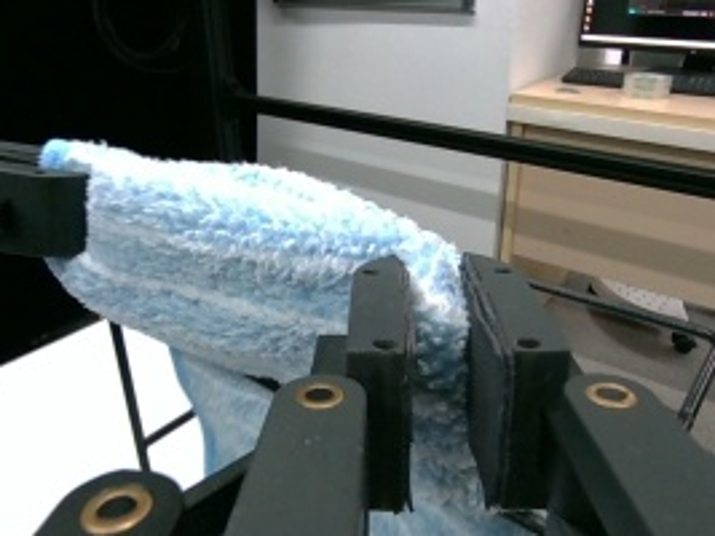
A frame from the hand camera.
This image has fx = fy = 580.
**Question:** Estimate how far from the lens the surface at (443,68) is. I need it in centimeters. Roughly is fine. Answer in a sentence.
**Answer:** In camera coordinates, the surface at (443,68) has a depth of 142 cm.

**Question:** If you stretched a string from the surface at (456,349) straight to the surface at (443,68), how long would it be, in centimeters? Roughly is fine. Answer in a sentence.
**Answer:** From the surface at (456,349) to the surface at (443,68) it is 143 cm.

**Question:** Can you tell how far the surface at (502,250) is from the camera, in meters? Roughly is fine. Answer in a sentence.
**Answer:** Relative to the camera, the surface at (502,250) sits at a depth of 1.54 m.

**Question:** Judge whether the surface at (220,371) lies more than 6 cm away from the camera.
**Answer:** yes

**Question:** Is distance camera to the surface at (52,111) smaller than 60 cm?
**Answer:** no

